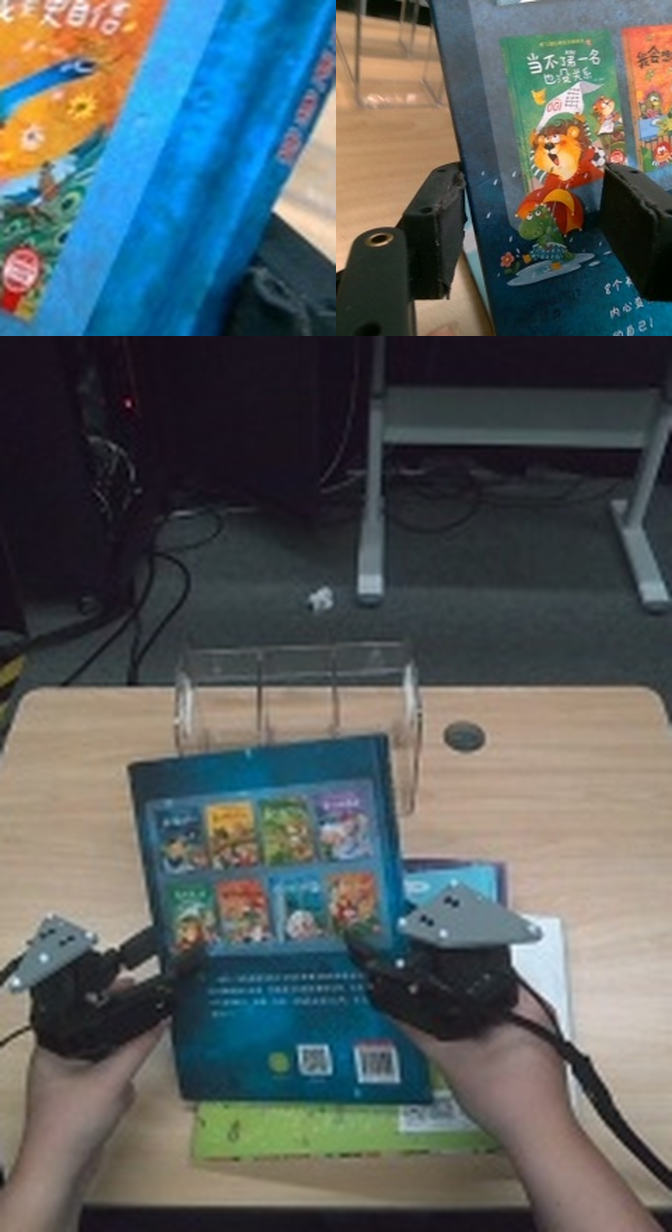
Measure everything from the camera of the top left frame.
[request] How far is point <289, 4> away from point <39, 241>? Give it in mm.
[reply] 38 millimetres
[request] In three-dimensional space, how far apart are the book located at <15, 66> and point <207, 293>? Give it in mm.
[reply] 39 millimetres
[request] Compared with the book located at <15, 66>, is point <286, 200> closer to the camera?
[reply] Nope
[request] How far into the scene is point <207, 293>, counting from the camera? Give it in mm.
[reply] 82 millimetres
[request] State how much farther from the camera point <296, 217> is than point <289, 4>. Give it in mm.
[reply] 274 millimetres
